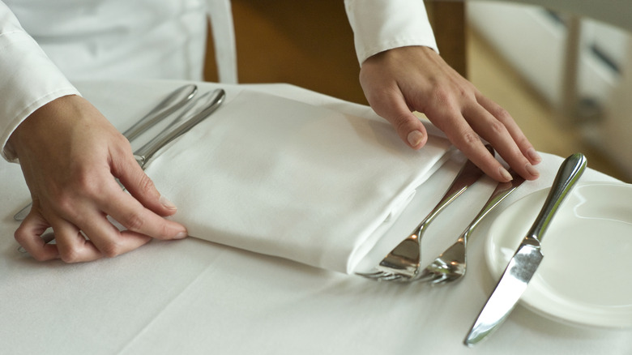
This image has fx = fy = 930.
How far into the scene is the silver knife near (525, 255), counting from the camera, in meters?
around 0.611 m

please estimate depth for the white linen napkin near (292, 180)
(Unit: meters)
around 0.696 m

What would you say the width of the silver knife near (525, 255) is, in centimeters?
around 1.7 cm

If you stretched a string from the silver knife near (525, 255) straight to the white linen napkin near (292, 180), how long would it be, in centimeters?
around 18.5 cm

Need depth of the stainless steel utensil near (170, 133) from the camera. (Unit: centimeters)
around 78.0 cm

